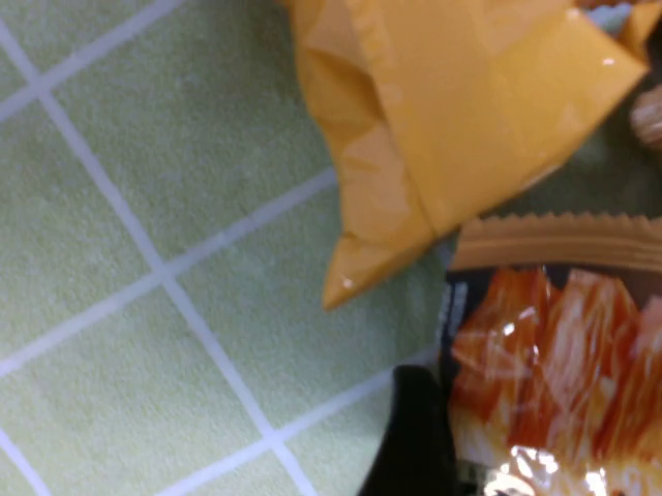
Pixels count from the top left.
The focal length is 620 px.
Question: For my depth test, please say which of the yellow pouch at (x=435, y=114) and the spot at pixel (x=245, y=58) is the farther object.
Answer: The spot at pixel (x=245, y=58).

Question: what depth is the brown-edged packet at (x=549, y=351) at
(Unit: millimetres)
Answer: Close to 94 mm.

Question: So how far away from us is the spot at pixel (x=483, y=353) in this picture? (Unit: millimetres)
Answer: I'd say 98 mm.

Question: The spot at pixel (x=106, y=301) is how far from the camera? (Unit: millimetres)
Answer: I'd estimate 133 mm.

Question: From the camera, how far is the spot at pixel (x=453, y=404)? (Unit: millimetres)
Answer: Roughly 100 mm from the viewpoint.

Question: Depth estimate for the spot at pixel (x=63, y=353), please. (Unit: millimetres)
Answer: I'd say 136 mm.

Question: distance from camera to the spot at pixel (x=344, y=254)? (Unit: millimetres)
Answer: The camera is 108 mm from the spot at pixel (x=344, y=254).

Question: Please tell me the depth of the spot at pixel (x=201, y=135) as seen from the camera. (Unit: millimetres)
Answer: Estimated at 126 mm.

